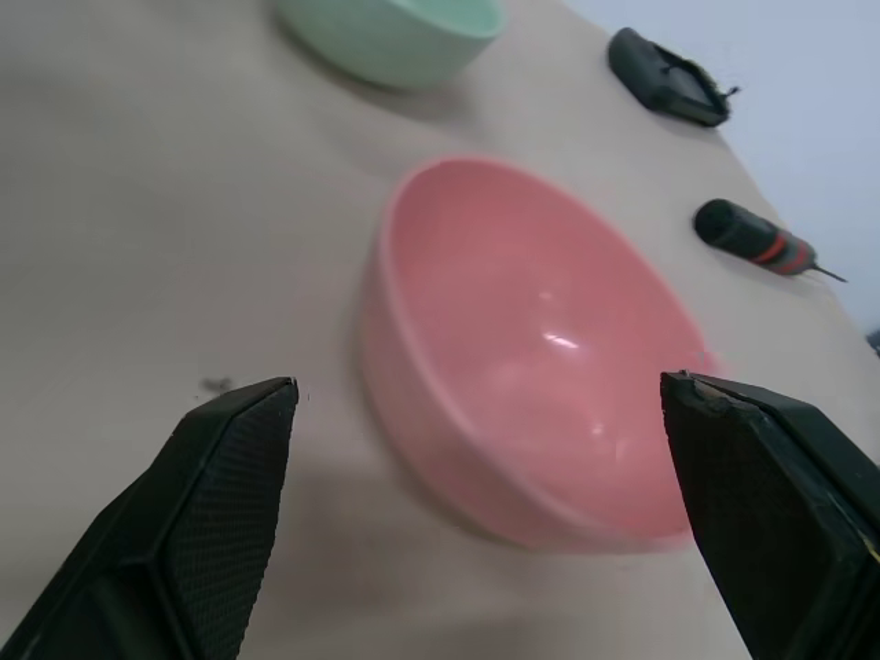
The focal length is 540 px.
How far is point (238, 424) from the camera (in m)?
0.07
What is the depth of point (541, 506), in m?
0.13
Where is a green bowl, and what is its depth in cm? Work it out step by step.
Pixel: (432, 40)
Endpoints: (308, 44), (488, 44)
Size in pixels = 488 − 308 = 180 px
Physical size ≈ 8.7 cm
Depth = focal length × physical size ÷ size in pixels = 540 × 8.7 ÷ 180 = 26.1 cm
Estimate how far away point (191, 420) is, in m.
0.08
